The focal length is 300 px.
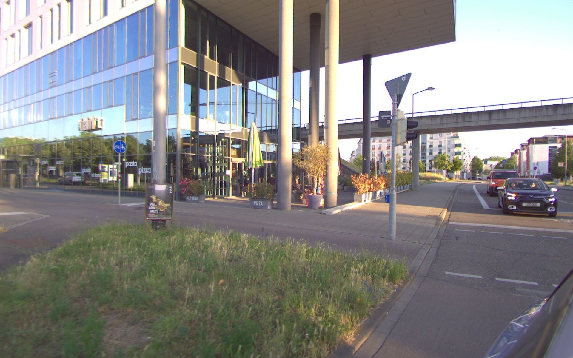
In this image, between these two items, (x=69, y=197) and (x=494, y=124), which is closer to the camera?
(x=69, y=197)

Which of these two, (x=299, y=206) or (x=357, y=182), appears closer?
(x=299, y=206)

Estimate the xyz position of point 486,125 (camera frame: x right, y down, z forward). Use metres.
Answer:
(18.65, -4.44, 27.05)

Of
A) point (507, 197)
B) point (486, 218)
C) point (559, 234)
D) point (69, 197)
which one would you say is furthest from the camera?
point (69, 197)

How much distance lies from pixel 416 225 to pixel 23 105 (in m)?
33.5

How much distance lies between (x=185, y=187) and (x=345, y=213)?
829 cm

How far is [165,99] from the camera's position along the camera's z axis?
25.3ft

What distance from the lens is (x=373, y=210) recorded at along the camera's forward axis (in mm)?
11739

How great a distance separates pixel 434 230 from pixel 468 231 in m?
0.95

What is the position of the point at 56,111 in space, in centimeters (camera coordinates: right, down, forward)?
(-1763, -485, 2313)

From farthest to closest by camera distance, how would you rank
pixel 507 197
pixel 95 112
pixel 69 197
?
pixel 95 112
pixel 69 197
pixel 507 197

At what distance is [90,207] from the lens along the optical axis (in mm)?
11771

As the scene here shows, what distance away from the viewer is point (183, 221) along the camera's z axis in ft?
29.7

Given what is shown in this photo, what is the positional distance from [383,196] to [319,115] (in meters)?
5.98

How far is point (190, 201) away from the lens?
15180 mm

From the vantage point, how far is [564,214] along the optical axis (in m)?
11.7

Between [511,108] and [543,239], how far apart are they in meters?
23.4

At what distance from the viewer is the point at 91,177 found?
20.3 meters

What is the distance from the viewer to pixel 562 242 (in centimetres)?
693

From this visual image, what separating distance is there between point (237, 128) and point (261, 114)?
9.64ft

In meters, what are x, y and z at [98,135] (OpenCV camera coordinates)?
(-12.38, -2.56, 19.85)

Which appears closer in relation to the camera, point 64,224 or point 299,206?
point 64,224

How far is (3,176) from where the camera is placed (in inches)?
1208
